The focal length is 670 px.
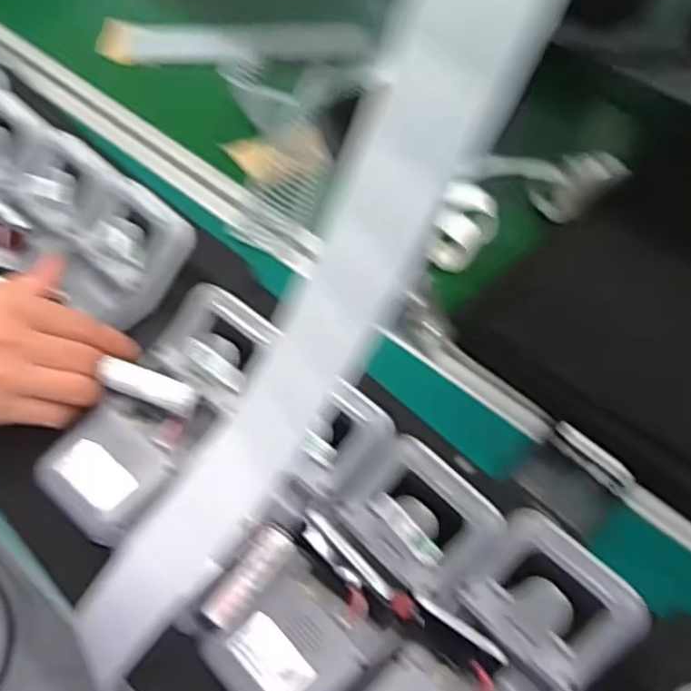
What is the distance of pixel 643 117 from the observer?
0.738 meters

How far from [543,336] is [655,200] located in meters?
0.182

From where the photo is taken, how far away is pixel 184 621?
0.353 m

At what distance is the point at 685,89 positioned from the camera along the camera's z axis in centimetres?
71.6

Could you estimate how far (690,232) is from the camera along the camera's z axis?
2.315 feet

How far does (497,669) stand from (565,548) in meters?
0.074

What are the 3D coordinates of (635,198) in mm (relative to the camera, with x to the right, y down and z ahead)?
(293, -148, 754)

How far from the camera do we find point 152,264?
46.7cm

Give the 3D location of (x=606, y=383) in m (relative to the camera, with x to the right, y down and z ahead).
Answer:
(0.276, 0.045, 0.768)

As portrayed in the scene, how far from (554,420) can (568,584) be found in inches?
5.64

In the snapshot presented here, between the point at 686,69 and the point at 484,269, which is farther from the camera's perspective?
the point at 686,69

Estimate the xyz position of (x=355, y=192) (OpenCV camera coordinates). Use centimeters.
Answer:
(0.2, -5.0, 23.1)

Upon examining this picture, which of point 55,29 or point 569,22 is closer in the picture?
point 569,22

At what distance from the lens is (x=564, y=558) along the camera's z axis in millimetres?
362

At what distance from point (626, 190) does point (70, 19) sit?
2.740ft

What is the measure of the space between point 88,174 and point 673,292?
22.21 inches

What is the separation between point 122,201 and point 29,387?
0.178m

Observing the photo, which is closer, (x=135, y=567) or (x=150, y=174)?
(x=135, y=567)

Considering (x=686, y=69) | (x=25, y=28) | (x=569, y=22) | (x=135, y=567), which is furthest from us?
(x=25, y=28)

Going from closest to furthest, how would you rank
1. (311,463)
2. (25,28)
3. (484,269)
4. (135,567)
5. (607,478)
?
(135,567), (311,463), (607,478), (484,269), (25,28)

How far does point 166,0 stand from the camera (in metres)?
1.047

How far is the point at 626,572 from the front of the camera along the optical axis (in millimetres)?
421

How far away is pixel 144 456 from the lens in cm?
39.7
